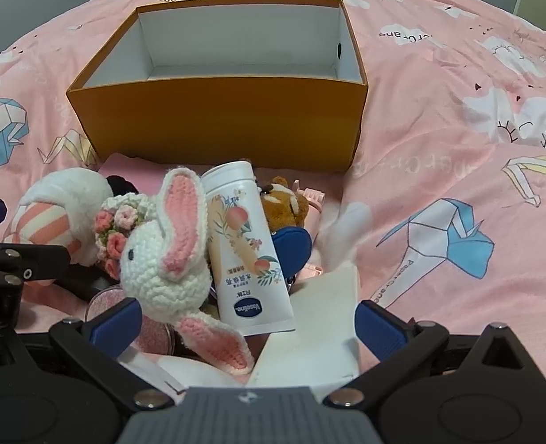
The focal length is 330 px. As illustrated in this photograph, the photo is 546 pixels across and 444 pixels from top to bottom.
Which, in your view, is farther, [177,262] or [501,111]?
[501,111]

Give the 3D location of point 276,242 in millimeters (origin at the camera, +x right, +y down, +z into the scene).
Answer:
(2, 14, 223)

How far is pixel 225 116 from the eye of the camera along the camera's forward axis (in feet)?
0.972

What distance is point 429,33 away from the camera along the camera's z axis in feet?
2.006

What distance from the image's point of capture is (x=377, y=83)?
0.395m

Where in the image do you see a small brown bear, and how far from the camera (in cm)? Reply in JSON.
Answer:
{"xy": [284, 206], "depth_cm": 24.1}

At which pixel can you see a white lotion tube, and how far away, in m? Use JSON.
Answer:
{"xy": [247, 248], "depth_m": 0.206}

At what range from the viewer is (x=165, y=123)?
1.003 feet

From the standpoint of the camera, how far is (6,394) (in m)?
0.043

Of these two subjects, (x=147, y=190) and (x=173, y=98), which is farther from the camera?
(x=147, y=190)

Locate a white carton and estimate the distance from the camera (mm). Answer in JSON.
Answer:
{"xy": [322, 324], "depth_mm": 193}

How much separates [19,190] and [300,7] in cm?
41.8

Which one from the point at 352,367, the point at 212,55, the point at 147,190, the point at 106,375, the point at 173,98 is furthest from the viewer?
the point at 212,55

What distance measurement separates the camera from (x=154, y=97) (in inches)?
11.05

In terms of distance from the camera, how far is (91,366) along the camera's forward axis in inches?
2.44

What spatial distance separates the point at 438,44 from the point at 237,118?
0.529 m

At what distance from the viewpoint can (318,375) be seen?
131 mm

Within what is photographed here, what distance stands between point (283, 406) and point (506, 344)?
2.56 inches

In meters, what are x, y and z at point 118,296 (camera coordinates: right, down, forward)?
(-0.106, 0.052, 0.208)

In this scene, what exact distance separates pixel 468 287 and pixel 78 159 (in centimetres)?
41.6
